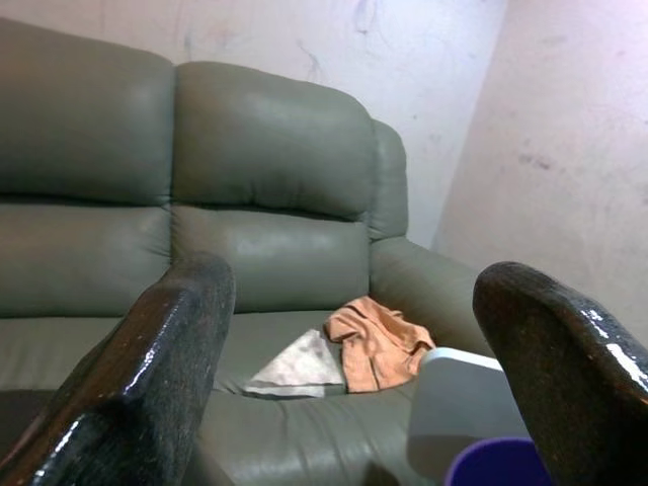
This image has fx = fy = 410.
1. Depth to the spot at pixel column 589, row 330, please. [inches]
2.6 in
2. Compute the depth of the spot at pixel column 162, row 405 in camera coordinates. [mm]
63 mm
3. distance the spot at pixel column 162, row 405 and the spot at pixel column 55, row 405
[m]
0.014 m
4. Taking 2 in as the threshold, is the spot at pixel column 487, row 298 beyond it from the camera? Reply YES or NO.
YES
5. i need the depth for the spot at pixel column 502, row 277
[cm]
9.4 cm
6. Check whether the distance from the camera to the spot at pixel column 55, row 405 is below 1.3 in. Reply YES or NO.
NO
